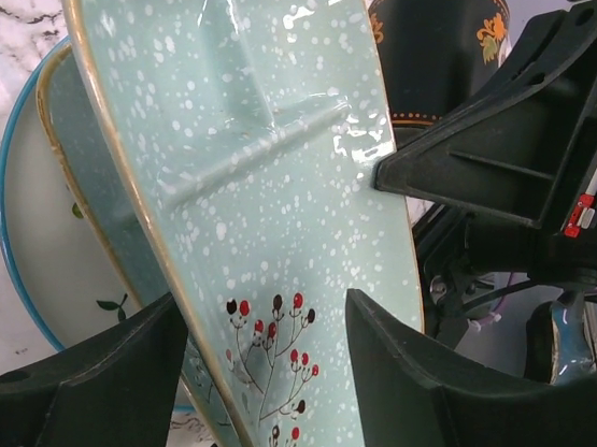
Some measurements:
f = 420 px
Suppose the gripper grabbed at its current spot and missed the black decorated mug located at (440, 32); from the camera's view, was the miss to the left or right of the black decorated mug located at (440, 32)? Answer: left
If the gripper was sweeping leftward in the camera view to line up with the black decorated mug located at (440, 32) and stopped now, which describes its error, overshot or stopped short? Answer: overshot
